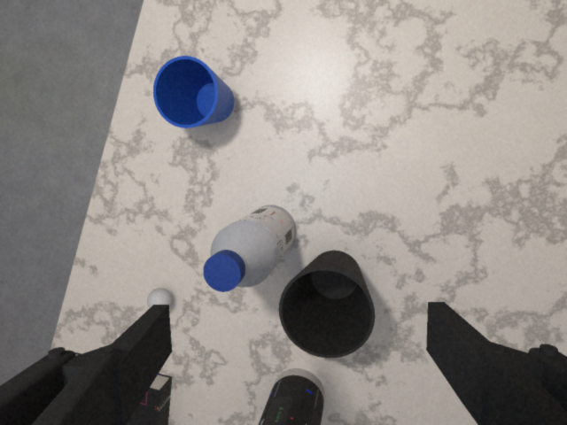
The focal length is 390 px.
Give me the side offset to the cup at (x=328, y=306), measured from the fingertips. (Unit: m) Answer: right by 0.04
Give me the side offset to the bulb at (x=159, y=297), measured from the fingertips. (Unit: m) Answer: left by 0.16
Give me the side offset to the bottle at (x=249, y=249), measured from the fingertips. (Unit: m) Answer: left by 0.04
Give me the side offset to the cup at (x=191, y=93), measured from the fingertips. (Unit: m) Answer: left by 0.12
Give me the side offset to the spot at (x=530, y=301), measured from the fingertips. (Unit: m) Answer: right by 0.25
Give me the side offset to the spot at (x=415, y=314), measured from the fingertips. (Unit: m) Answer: right by 0.13
